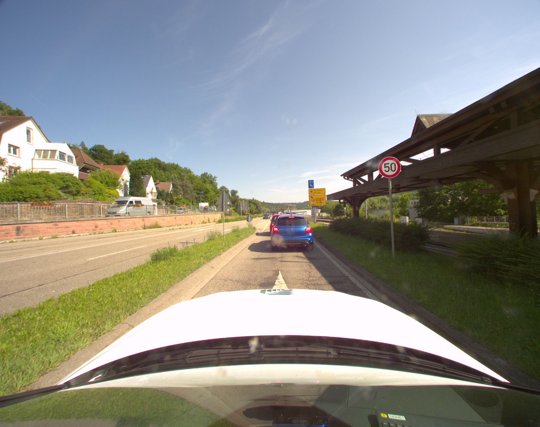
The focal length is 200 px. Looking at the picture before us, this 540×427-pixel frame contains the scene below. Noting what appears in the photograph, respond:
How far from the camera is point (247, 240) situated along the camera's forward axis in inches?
437

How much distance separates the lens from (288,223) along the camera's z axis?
8870mm

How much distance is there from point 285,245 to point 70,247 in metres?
10.8

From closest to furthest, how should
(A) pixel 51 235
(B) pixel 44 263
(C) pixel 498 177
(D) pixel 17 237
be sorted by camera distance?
(C) pixel 498 177 < (B) pixel 44 263 < (D) pixel 17 237 < (A) pixel 51 235

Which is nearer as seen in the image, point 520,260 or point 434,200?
point 520,260

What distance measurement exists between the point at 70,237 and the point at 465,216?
38.6 metres

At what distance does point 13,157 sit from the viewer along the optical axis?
73.7 feet

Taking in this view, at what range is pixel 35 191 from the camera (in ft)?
56.6

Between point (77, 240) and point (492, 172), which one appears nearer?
point (492, 172)

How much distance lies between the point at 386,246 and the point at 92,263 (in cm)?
1020

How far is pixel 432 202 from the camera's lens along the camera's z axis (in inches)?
1260

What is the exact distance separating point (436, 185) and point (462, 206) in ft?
72.7

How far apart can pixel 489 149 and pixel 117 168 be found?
7072 cm

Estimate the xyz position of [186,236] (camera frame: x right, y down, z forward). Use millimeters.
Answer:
(-6285, 1706, 14571)

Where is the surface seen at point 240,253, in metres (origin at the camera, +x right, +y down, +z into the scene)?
(-1.32, 1.59, 7.96)

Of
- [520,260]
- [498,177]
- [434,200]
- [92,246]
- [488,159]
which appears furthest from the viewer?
[434,200]

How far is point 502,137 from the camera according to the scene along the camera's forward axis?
4.12 m

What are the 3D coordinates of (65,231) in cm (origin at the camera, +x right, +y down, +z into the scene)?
(-1423, 131, 1382)

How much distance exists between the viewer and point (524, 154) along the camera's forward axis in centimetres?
471

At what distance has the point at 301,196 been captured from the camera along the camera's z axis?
21984 millimetres

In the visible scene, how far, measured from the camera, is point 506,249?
371 centimetres

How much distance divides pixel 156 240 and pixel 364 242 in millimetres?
11799
